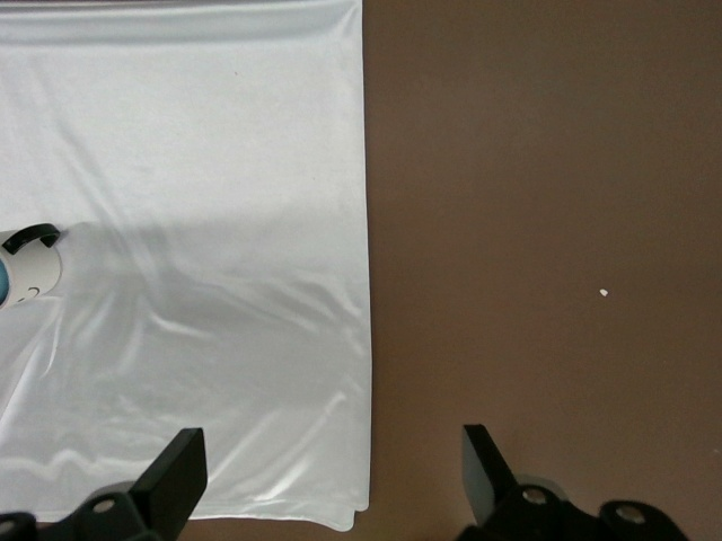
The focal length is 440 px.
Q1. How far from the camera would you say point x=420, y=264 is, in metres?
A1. Point x=420, y=264 sits about 0.553 metres away.

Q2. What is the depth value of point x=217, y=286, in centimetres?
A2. Point x=217, y=286 sits about 56.8 centimetres away.

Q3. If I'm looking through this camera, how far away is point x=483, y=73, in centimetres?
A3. Roughly 49.7 centimetres from the viewpoint.

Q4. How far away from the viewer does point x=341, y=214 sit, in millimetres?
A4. It's about 540 millimetres away.

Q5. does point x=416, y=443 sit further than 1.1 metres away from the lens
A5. Nope

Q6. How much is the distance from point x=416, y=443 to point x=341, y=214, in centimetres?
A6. 33.8 centimetres

